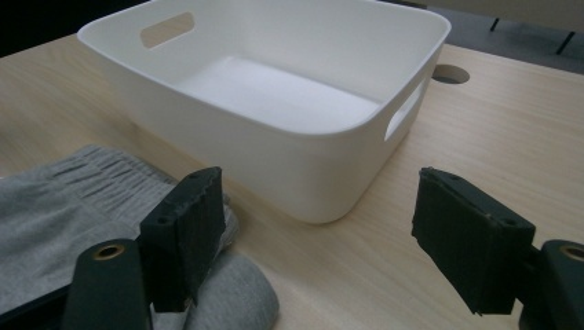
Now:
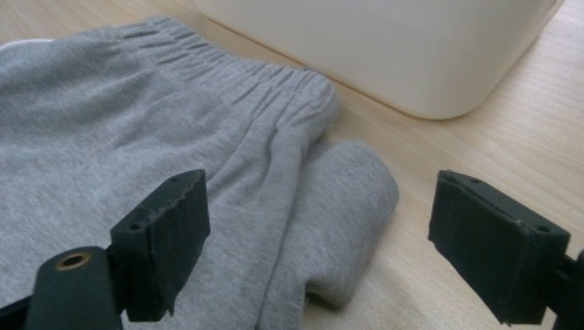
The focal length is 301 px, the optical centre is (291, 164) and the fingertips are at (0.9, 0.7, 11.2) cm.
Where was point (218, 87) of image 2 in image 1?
[133, 217]
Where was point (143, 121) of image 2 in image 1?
[66, 253]
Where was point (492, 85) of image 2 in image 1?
[365, 186]
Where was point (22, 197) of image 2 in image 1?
out of view
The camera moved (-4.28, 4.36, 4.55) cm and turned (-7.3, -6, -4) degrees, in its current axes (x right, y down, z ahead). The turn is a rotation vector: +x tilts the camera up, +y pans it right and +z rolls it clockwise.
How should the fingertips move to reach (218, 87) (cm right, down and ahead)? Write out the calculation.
In image 1: (133, 217)
Lens distortion: small
Without the rotation = (133, 217) rotated by (7.3, 6, 4) degrees = (171, 167)
Disparity in y = 167 - 87 = 80 px
Pixels from centre = 167 - 164 = 3 px
Depth = (focal length × move down - pixels from centre × move ahead) / disparity = (301 × 4.36 - 3 × 4.55) / 80 = (1312.36 - 13.65) / 80 = 1298.71 / 80 = 16.2 cm
Right of the camera = (x - centre x) × depth / focal length = (218 - 291) × 16.2 / 301 = -3.9 cm
Down from the camera = (y - centre y) × depth / focal length = (87 - 164) × 16.2 / 301 = -4.1 cm
From the fingertips = (right, down, depth) - fingertips = (-3.9, -4.1, 16.2) - (0.9, 0.7, 11.2) = (-4.8, -4.8, 5.0) cm
Between the fingers? no
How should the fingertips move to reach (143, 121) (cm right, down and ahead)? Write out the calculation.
In image 1: (66, 253)
Lens distortion: small
Without the rotation = (66, 253) rotated by (7.3, 6, 4) degrees = (113, 195)
Disparity in y = 195 - 121 = 74 px
Pixels from centre = 195 - 164 = 31 px
Depth = (focal length × move down - pixels from centre × move ahead) / disparity = (301 × 4.36 - 31 × 4.55) / 74 = (1312.36 - 141.05) / 74 = 1171.31 / 74 = 15.8 cm
Right of the camera = (x - centre x) × depth / focal length = (143 - 291) × 15.8 / 301 = -7.8 cm
Down from the camera = (y - centre y) × depth / focal length = (121 - 164) × 15.8 / 301 = -2.3 cm
From the fingertips = (right, down, depth) - fingertips = (-7.8, -2.3, 15.8) - (0.9, 0.7, 11.2) = (-8.7, -3.0, 4.6) cm
Between the fingers? no
